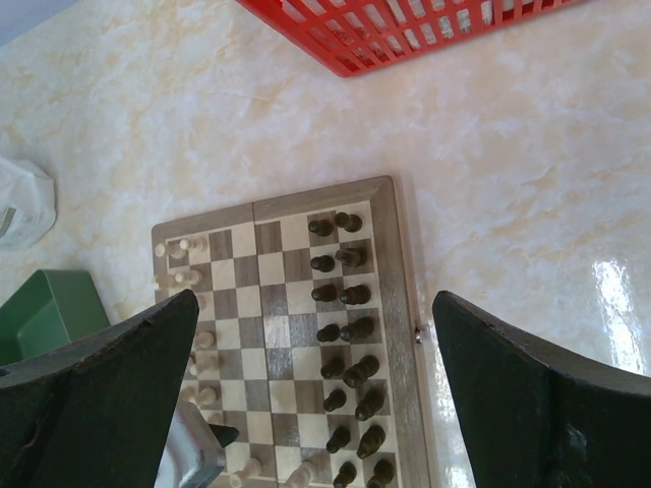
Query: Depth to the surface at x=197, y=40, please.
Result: Somewhere near 48.4 cm.
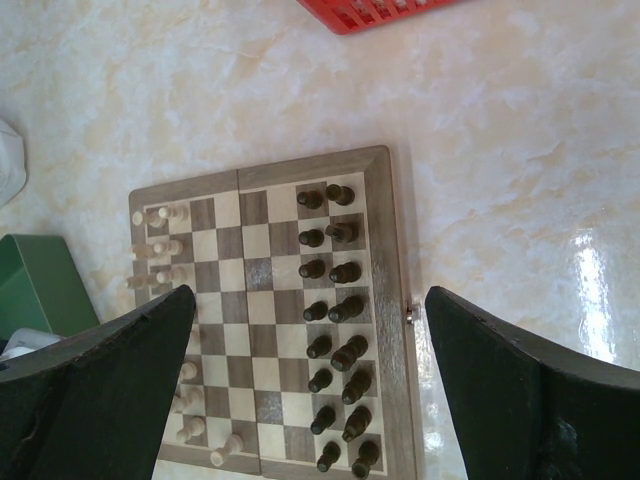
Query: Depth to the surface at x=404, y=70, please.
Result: Somewhere near 33.8 cm.
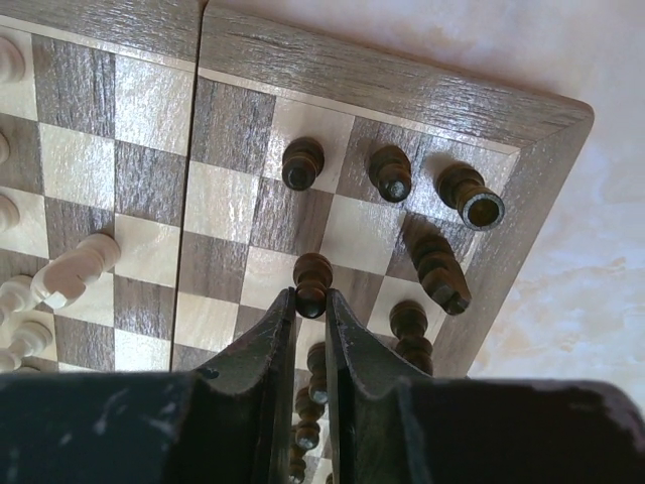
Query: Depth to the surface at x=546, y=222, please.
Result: Somewhere near 18.4 cm.
